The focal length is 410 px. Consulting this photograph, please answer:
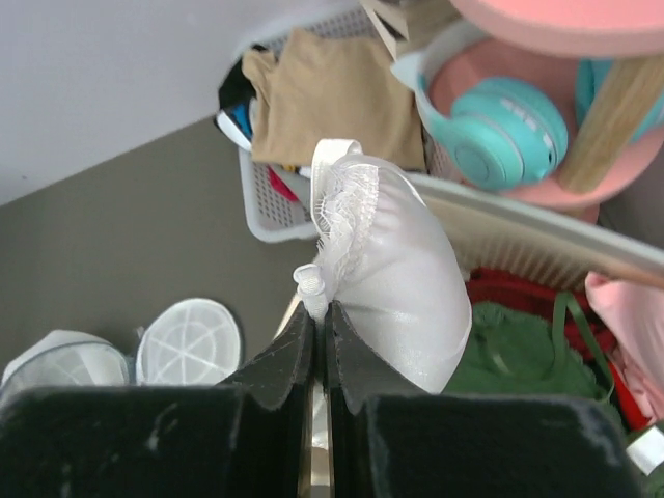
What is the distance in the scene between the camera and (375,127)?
507mm

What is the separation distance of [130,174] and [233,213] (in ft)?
0.781

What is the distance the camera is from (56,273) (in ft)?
2.262

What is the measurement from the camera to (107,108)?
2.138ft

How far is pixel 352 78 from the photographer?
0.539 meters

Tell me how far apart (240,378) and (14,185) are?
2.934 ft

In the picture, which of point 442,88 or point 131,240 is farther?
point 131,240

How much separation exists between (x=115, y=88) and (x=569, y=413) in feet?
2.423

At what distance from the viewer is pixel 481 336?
1.013ft

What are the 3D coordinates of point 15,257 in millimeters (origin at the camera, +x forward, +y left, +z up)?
(727, 574, -10)

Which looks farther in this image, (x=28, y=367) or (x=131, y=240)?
(x=131, y=240)

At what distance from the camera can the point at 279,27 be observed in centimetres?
59.8

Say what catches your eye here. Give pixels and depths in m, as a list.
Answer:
- laundry bag [189,343]: 0.560 m
- off-white satin bra [399,270]: 0.163 m

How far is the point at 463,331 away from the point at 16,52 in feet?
2.212

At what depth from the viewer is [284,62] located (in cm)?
54.6

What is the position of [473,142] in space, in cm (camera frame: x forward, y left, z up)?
(28.0, -9.8, 7.6)

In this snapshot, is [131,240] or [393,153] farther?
[131,240]

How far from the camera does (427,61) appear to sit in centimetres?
35.6
